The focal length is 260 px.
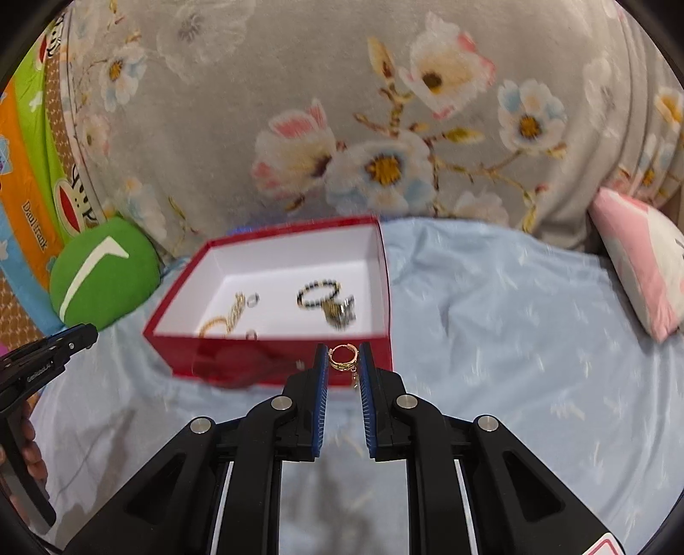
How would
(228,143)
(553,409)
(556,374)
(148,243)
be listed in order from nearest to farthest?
(553,409), (556,374), (228,143), (148,243)

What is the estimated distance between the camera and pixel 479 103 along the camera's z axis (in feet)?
1.106

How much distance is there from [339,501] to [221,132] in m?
0.587

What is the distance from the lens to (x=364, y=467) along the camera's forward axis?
0.212 meters

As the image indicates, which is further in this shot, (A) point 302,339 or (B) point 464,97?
(B) point 464,97

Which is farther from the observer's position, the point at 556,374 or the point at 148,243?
the point at 148,243

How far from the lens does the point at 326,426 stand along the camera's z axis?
10.06 inches

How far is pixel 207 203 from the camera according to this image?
1.712 ft

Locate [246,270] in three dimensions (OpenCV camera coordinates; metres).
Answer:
(-0.194, -0.034, 0.506)

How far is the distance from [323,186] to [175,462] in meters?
0.514

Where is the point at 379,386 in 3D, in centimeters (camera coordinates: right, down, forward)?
(1.2, 3.5, 8.8)

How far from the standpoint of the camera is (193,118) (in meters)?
0.376

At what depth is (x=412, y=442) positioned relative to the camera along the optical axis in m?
0.063

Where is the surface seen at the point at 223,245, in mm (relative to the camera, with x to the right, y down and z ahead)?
(-231, -80, 469)

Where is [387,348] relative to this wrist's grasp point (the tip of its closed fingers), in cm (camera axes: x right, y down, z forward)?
(4.1, 2.3, 12.1)

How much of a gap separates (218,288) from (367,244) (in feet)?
0.985

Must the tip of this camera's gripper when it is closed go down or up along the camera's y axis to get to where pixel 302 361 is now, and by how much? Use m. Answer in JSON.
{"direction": "down", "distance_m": 0.043}

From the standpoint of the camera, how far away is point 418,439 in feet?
0.201

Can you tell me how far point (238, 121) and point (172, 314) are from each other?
35.7 centimetres

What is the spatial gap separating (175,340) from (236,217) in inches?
14.21

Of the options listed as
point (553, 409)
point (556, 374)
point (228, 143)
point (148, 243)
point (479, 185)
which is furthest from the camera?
point (148, 243)

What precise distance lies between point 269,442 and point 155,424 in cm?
33.9

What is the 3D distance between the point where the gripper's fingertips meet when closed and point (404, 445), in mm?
67

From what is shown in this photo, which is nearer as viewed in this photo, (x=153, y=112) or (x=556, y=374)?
(x=556, y=374)

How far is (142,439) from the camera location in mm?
232

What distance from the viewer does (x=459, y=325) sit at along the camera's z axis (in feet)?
1.101

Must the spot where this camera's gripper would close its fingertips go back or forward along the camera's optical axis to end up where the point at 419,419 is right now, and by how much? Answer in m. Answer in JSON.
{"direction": "back", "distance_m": 0.061}
